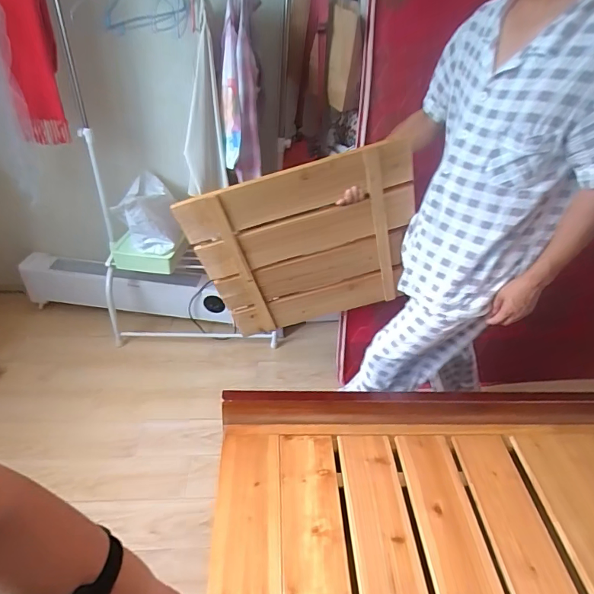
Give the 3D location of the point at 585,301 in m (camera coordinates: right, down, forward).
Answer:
(1.223, 0.021, 1.798)

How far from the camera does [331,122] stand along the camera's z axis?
1557 millimetres

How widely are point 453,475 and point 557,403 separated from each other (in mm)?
399

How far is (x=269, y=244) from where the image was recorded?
1238 millimetres

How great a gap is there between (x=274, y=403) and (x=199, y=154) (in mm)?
766

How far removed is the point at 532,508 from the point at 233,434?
2.370 feet

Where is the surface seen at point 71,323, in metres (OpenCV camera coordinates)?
(-0.985, 0.115, 1.861)

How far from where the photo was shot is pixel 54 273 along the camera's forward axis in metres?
1.834

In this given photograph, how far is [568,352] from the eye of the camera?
73.03 inches

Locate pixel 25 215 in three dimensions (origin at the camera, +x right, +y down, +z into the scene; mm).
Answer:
(-1061, -317, 1655)

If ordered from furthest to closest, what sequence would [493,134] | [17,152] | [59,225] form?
1. [59,225]
2. [17,152]
3. [493,134]

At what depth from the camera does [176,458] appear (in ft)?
4.819

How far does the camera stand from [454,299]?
40.67 inches

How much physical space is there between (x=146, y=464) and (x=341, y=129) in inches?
54.42

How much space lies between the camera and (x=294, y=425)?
1.104 meters

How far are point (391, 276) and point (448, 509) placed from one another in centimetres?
72.0

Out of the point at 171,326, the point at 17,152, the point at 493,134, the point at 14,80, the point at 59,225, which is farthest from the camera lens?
the point at 171,326

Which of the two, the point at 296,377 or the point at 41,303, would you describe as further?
the point at 41,303

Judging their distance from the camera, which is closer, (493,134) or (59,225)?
(493,134)

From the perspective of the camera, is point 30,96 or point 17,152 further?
point 17,152

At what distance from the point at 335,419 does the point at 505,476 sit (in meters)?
0.432

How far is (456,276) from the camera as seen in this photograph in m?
1.002

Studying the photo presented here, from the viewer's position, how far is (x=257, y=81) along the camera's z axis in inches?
52.78
